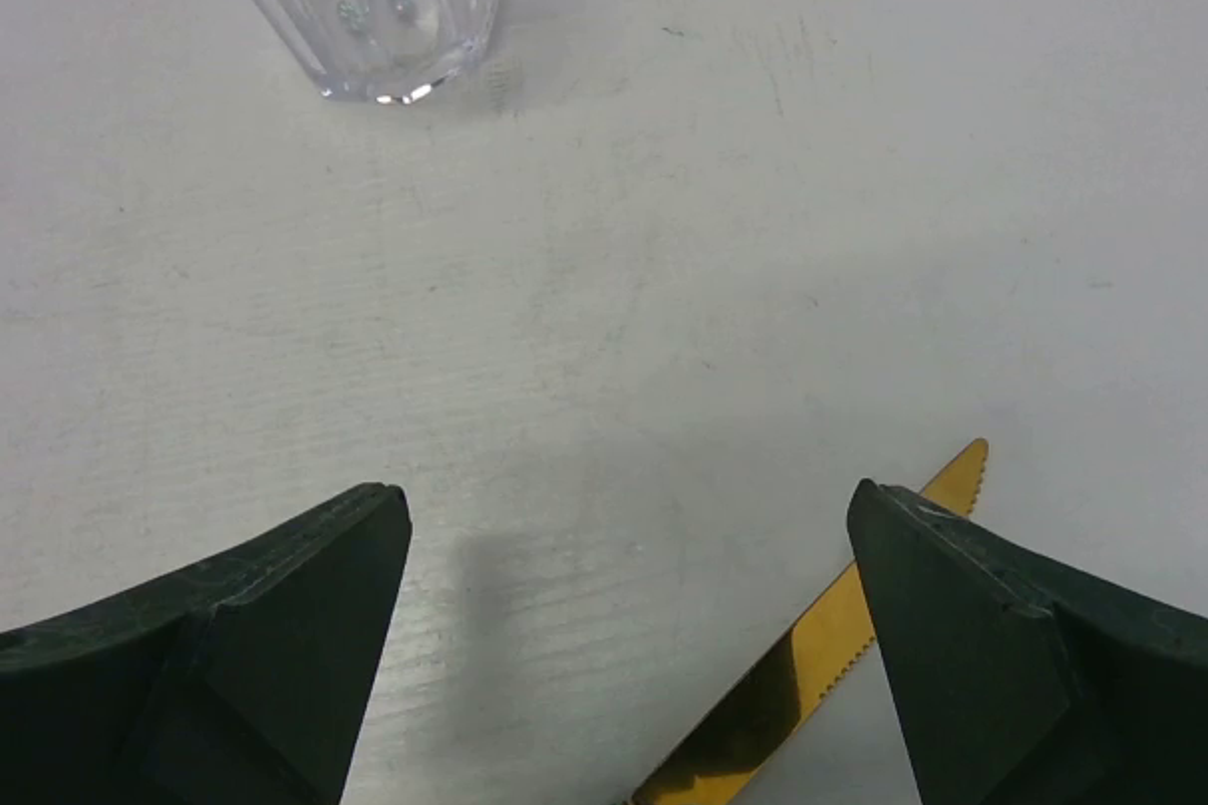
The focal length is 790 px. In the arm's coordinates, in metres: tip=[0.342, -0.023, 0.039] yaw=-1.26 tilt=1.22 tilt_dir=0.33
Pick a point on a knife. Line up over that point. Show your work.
Knife: at (790, 680)
Where the gripper would land: (624, 528)
Offset right in the picture: about 0.036 m
Offset up in the picture: about -0.034 m
Picture right, in the arm's axes = (cos(yaw), sin(yaw)) = (cos(-1.26), sin(-1.26)) = (0.306, -0.952)
Picture up, in the arm's axes = (-sin(yaw), cos(yaw)) = (0.952, 0.306)
Move = offset right * picture right + offset up * picture up = 0.036 * (0.306, -0.952) + (-0.034) * (0.952, 0.306) = (-0.021, -0.045) m
Goal = tip + move = (0.342, -0.023) + (-0.021, -0.045) = (0.321, -0.068) m
Distance to move = sqrt((-0.021)^2 + (-0.045)^2) = 0.050 m
Lined up before moving (within 0.02 m)? 0.050 >= 0.02, so no
